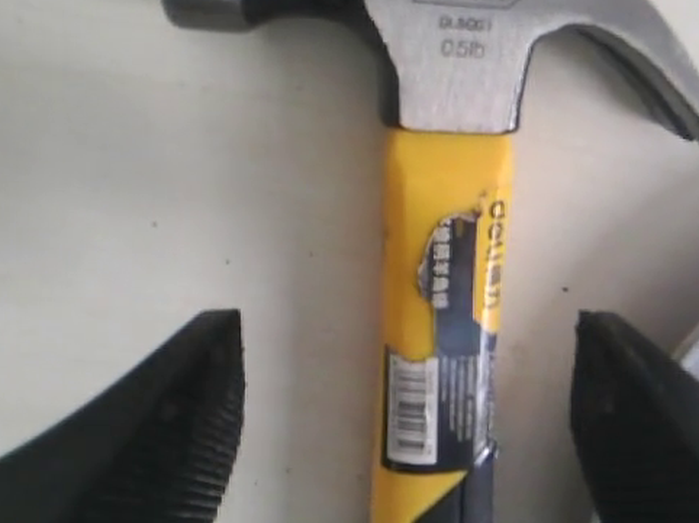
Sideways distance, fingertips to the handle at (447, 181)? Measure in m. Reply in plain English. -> Compared with the fingertips, the handle at (447, 181) sits off to the side by 0.006 m to the right.
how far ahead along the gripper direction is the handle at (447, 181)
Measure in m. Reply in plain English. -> Along the gripper's pointing direction, the handle at (447, 181) lies ahead of the fingertips by 0.023 m.
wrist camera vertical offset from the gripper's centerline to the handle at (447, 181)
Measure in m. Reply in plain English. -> The vertical component of the handle at (447, 181)'s offset from the gripper axis, in the wrist image, is 0.024 m up.
